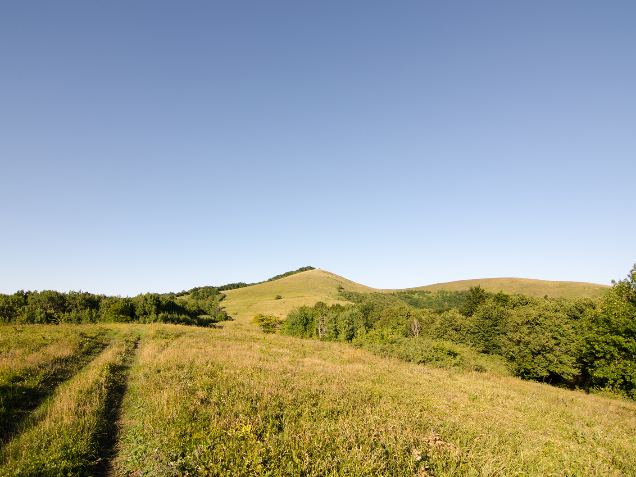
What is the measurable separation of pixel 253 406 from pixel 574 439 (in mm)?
9402

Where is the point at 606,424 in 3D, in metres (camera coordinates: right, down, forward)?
(10.77, 7.01, 9.78)

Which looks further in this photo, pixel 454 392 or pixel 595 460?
pixel 454 392

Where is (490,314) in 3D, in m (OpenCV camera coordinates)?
(30.08, 13.42, 45.48)

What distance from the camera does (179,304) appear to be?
78.3m

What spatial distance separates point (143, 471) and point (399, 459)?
490cm

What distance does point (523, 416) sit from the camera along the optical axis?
913 cm

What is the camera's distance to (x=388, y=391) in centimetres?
1075

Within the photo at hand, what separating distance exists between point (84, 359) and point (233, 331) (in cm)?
2410

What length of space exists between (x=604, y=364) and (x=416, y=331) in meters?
31.5

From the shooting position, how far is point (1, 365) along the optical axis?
1017 cm

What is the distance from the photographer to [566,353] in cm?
3305

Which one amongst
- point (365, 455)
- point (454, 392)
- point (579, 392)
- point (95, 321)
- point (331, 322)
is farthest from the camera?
point (331, 322)

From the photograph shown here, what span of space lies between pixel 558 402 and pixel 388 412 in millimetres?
12971

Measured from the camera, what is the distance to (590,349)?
94.4 feet

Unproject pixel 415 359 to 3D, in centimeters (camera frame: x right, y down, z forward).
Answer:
(1013, 1270, 2706)

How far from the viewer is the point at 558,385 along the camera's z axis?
34.3 m

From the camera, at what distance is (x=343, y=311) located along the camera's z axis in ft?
238

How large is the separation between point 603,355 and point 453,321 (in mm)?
22544

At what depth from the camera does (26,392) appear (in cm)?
849

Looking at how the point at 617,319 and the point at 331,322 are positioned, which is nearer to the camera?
the point at 617,319

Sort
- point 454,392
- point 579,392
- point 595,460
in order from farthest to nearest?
point 579,392 > point 454,392 > point 595,460
